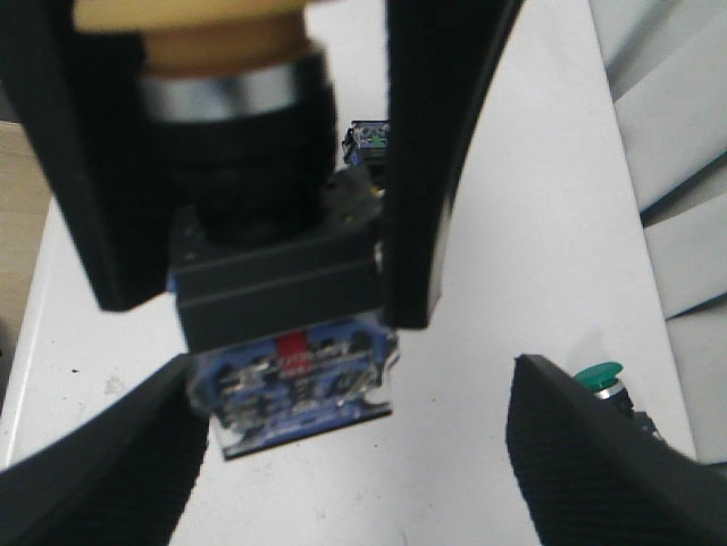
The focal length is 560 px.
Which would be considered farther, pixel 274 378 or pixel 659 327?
pixel 659 327

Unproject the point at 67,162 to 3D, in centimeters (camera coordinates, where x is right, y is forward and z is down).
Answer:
(-4.8, 9.2, -1.6)

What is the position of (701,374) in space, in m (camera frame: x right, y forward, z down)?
(0.260, 0.429, 0.087)

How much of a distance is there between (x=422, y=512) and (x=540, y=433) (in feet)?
0.905

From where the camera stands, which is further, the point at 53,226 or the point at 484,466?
the point at 484,466

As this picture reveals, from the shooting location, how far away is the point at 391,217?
0.303ft

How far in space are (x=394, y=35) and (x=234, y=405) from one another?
2.95 inches

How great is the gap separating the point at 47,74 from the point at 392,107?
5.3 cm

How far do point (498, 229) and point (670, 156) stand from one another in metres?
0.151

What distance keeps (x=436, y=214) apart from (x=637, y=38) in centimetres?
49.1

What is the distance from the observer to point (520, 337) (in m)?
0.412

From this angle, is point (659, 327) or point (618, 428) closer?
point (618, 428)

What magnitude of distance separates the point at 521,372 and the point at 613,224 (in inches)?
16.27

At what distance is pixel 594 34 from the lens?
55.4 centimetres

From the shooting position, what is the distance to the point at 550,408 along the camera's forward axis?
0.312ft

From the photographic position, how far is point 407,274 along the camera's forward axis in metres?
0.099

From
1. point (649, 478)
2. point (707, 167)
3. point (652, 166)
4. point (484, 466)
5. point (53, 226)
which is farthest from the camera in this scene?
point (652, 166)

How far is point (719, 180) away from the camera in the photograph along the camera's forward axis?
1.358 feet

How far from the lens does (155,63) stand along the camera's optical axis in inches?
3.41

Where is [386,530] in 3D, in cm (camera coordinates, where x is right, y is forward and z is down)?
(1.6, 33.5, 16.1)

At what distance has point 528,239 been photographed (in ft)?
1.458

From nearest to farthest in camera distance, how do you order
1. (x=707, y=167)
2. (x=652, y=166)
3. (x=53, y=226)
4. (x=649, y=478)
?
(x=649, y=478)
(x=53, y=226)
(x=707, y=167)
(x=652, y=166)

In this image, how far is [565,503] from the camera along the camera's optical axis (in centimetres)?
9.1
